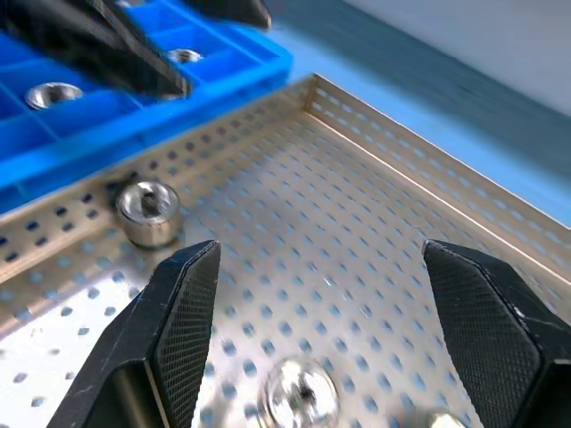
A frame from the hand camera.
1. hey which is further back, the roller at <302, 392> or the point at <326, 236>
The more distant is the point at <326, 236>.
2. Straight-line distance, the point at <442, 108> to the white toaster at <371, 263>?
No white toaster in view, so I can't say.
